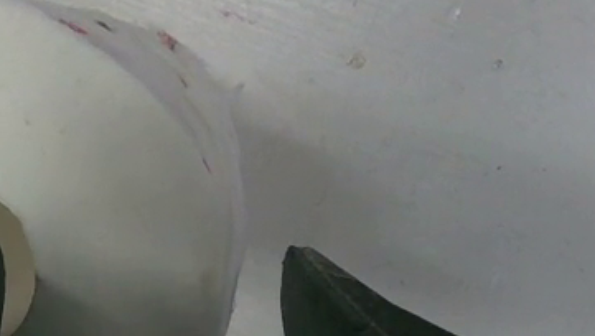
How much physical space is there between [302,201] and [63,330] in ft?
0.411

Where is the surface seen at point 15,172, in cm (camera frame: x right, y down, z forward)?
(-5.2, 0.1, 12.5)

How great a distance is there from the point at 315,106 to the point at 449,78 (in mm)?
43

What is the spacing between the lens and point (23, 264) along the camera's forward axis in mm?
132

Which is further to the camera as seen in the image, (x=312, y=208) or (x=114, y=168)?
(x=312, y=208)

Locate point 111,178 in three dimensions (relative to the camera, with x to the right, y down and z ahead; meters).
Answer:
(-0.034, 0.002, 0.126)

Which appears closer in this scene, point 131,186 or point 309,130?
point 131,186

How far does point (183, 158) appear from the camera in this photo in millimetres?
126

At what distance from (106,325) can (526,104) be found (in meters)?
0.163

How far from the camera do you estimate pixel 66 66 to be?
12.3 centimetres

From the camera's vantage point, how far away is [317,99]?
0.240m

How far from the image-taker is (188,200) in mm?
127

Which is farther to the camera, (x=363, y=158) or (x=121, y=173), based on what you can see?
(x=363, y=158)

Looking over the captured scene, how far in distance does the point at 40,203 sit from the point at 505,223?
0.550ft

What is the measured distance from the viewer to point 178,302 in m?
0.130

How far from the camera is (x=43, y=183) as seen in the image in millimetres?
126

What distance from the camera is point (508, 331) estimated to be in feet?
0.838

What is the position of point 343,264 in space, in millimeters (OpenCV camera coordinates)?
(14, 33, 250)

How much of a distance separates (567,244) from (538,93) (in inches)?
1.99

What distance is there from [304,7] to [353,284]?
0.443ft

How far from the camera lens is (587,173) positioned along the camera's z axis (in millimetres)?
248
